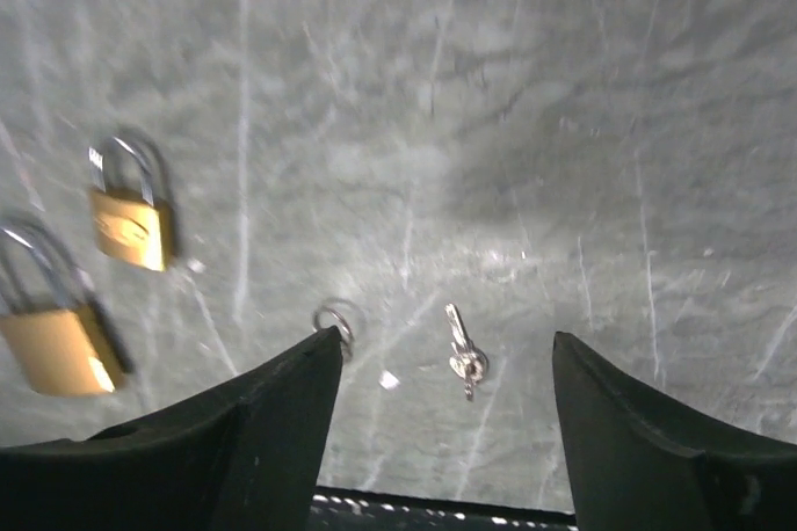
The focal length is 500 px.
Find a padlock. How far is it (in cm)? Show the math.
Position in the image: (59, 344)
Endpoints: (4, 218), (80, 394)
Apparent span = √((80 − 4)² + (394 − 218)²) = 192 px
Physical span ≈ 10.1 cm
Depth = focal length × physical span / apparent span = 500 × 10.1 / 192 = 26.3 cm
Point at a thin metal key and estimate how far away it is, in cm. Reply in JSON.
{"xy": [470, 362], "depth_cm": 21.7}
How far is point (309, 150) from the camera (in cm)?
19.7
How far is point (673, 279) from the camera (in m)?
0.180
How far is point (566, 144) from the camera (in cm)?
17.1
